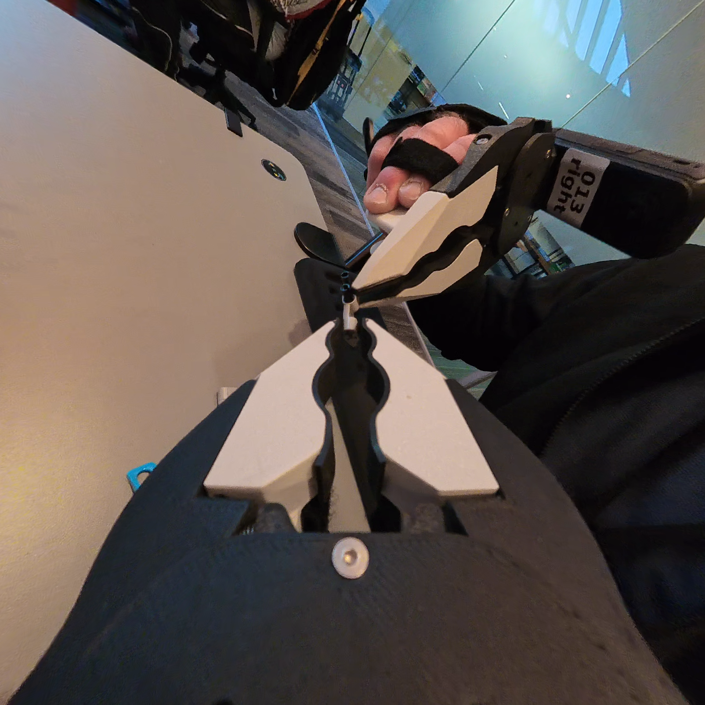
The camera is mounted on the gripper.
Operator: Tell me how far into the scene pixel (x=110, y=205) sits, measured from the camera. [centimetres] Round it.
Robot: 21 centimeters
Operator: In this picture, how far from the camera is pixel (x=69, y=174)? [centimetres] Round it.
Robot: 20 centimeters
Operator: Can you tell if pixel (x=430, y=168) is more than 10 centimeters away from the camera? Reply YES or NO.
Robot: YES
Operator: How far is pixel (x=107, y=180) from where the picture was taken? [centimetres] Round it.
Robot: 21 centimeters
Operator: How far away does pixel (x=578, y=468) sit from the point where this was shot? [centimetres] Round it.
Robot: 25 centimeters
